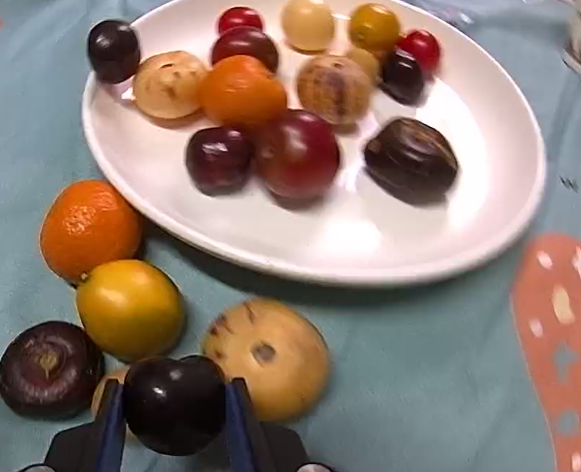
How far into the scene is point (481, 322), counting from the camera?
It's 18.8 cm away.

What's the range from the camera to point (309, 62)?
22.5 cm.

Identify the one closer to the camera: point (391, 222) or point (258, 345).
Point (258, 345) is in front.

